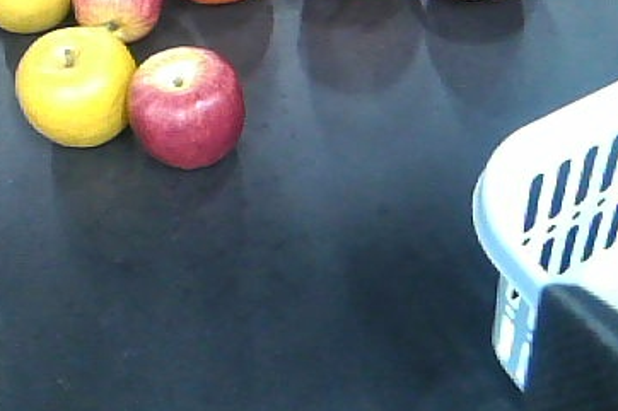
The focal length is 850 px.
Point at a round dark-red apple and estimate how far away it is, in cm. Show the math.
Pixel: (188, 109)
Endpoints: (186, 46), (186, 167)
Apparent span = 167 - 46 = 121 px
Physical span: about 7.9 cm
Depth = focal length * physical span / apparent span = 850 * 7.9 / 121 = 55.5 cm
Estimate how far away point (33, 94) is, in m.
0.556
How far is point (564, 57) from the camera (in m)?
0.619
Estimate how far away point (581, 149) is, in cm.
38.8
